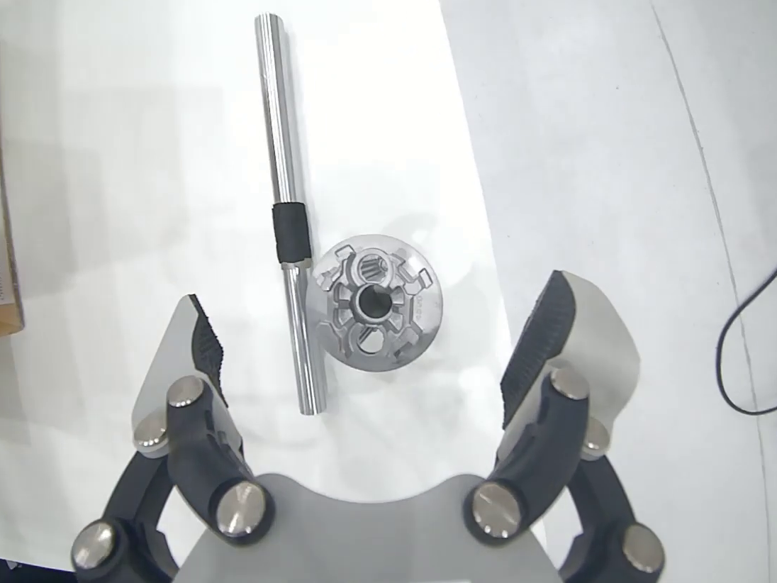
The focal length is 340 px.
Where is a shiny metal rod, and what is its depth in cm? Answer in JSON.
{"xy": [292, 233], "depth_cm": 19.2}
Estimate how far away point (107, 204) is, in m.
0.232
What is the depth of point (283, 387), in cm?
21.5
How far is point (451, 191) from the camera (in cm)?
18.6
